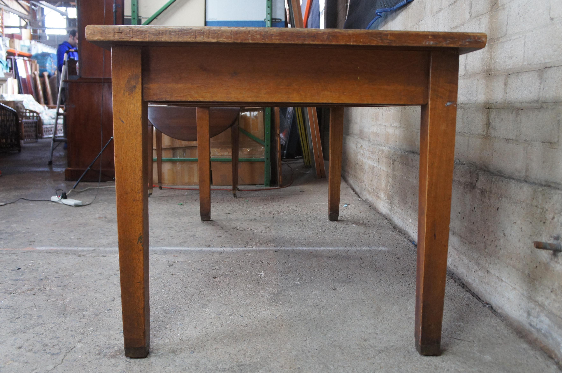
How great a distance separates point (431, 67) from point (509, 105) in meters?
0.45

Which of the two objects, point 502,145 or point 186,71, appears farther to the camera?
point 502,145

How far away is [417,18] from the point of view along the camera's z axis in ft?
7.08

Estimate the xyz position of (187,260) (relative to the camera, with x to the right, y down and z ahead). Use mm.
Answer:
(-382, 304, 1777)

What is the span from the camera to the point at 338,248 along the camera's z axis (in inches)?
76.9

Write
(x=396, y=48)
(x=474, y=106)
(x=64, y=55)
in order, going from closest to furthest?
(x=396, y=48)
(x=474, y=106)
(x=64, y=55)

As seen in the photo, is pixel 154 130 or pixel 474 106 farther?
pixel 154 130

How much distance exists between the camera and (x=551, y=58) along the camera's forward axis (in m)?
1.12

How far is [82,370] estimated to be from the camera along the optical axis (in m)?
1.00

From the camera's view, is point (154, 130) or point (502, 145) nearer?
point (502, 145)

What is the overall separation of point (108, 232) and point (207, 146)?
0.69 meters

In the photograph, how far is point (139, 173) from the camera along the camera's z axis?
3.36 feet

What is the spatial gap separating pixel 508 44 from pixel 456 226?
0.64 meters

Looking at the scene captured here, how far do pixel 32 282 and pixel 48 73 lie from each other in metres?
15.4

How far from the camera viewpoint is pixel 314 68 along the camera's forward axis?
1.02 meters

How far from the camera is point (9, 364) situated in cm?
102

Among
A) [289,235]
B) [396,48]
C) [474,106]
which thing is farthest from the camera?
[289,235]

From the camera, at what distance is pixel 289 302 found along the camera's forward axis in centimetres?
138

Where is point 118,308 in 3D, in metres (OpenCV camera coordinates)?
(-0.50, 0.37, 1.33)

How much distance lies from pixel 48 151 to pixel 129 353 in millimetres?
6590

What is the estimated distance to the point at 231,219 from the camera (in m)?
2.50

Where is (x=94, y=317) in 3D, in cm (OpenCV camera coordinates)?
(-54, 38, 127)

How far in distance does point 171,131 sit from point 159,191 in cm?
73
